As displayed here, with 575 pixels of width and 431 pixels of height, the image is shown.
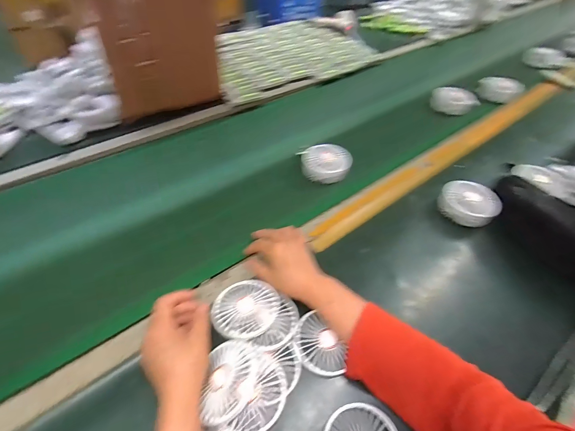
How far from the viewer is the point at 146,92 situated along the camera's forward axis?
69.4 cm

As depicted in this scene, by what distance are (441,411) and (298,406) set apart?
0.169m

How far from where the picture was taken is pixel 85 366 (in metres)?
0.385

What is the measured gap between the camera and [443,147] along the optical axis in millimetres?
700

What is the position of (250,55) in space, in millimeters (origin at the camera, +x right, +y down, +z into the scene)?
(-124, -534, 999)

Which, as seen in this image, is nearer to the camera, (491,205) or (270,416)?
(270,416)

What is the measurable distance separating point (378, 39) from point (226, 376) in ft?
4.336

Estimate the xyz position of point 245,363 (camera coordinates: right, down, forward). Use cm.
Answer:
(-4.9, 17.3, 35.1)

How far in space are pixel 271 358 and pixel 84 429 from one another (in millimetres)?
219

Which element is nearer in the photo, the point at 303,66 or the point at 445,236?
the point at 445,236

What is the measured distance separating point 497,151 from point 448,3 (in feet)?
3.822

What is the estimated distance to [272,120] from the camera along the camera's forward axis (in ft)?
2.683

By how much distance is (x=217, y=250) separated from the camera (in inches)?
23.15

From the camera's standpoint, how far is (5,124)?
66.0 cm

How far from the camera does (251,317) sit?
40.9 cm

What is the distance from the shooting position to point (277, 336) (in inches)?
15.84

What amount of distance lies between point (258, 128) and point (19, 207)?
1.736ft

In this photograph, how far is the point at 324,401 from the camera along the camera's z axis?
0.389m

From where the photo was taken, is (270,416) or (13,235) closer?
(270,416)

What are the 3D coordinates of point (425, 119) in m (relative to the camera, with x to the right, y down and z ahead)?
(0.380, -0.265, 0.825)

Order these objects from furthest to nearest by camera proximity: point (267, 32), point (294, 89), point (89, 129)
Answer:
point (267, 32)
point (294, 89)
point (89, 129)

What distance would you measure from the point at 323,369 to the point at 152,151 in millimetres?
562

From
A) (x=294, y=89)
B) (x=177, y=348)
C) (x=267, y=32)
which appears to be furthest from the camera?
(x=267, y=32)
